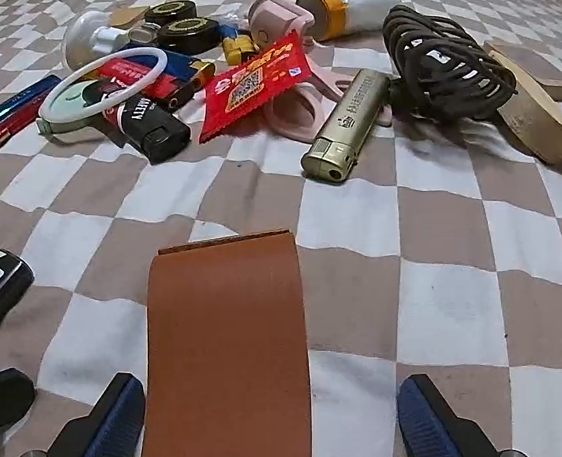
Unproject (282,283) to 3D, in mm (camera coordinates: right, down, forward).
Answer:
(0, 15, 106)

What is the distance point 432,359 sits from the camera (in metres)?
0.110

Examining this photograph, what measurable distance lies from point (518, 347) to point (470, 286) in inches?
1.10

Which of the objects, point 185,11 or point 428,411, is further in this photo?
point 185,11

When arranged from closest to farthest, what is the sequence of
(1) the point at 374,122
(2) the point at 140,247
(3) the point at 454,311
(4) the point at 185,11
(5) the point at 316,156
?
(3) the point at 454,311 < (2) the point at 140,247 < (5) the point at 316,156 < (1) the point at 374,122 < (4) the point at 185,11

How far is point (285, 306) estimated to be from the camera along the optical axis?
4.08 inches

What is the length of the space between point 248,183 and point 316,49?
0.504 feet

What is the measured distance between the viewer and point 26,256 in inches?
5.54

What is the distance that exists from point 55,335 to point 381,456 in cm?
11.0

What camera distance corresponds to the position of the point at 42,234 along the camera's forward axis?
14.9 cm

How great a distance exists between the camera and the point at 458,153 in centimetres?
18.1

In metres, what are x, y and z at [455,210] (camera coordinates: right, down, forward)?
(0.072, -0.009, 0.153)

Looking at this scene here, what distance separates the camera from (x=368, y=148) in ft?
0.593

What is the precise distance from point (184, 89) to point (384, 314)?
160mm

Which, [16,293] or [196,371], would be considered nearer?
[196,371]

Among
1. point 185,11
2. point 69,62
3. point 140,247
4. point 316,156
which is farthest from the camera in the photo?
point 185,11

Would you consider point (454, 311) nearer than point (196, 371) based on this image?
No

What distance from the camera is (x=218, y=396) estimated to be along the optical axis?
0.095 metres

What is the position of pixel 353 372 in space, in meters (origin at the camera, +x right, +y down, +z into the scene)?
(0.021, 0.041, 0.108)

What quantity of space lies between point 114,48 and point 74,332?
0.706 feet

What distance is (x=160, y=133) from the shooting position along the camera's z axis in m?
0.178

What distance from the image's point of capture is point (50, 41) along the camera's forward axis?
336 mm

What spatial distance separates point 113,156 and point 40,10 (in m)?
0.429
